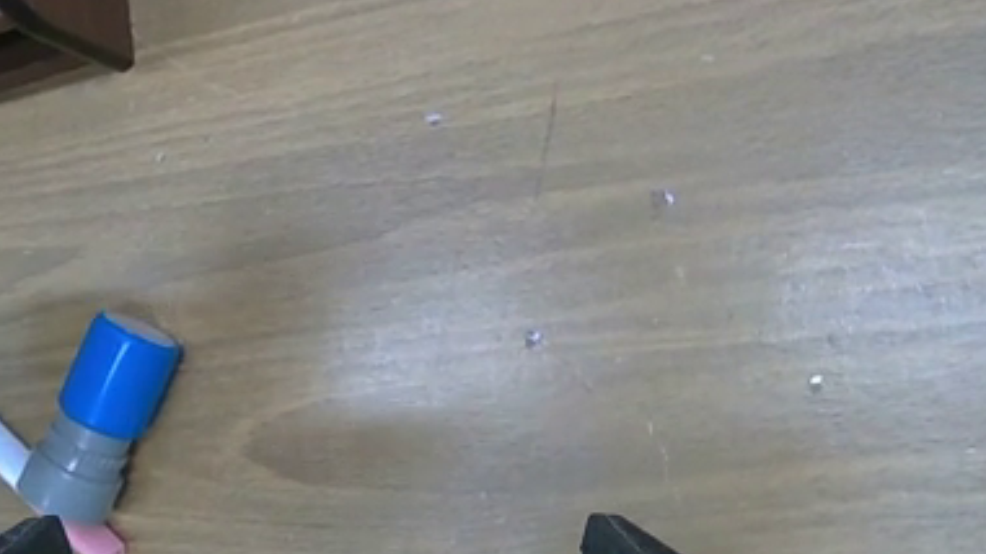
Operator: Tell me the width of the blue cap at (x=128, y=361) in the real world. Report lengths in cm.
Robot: about 2.7 cm
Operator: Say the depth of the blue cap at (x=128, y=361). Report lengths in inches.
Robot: about 11.7 in
